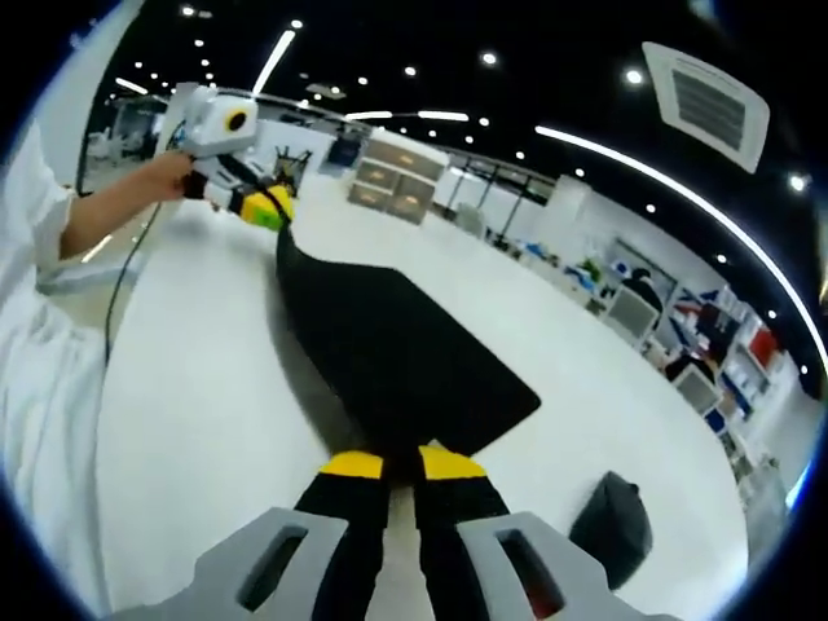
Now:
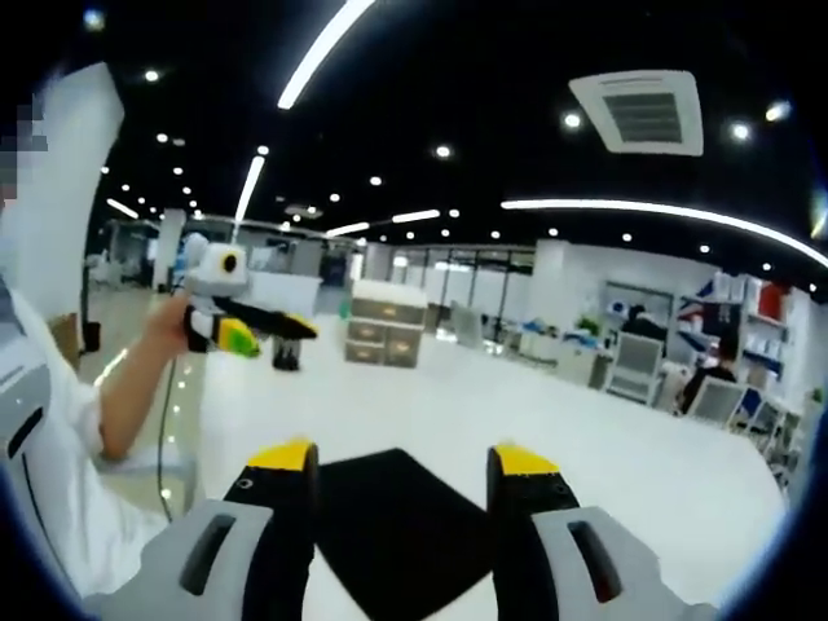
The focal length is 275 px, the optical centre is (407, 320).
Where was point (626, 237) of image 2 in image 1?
[650, 208]
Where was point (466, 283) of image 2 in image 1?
[477, 193]
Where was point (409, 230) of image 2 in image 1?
[432, 128]
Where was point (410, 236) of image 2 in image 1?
[432, 134]
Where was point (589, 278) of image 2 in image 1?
[601, 230]
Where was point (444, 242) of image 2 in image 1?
[465, 149]
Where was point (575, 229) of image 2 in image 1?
[601, 179]
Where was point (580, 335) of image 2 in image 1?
[580, 274]
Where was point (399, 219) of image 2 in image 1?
[425, 114]
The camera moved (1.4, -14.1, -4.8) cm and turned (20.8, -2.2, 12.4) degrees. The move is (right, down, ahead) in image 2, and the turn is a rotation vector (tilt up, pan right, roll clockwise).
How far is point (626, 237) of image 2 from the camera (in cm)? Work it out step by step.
Same point in image 1: (650, 208)
Lens distortion: too large to triangulate
Depth ~ 358.2 cm
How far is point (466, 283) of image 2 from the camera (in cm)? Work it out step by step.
Same point in image 1: (477, 193)
Lens distortion: too large to triangulate
Depth ~ 550.1 cm
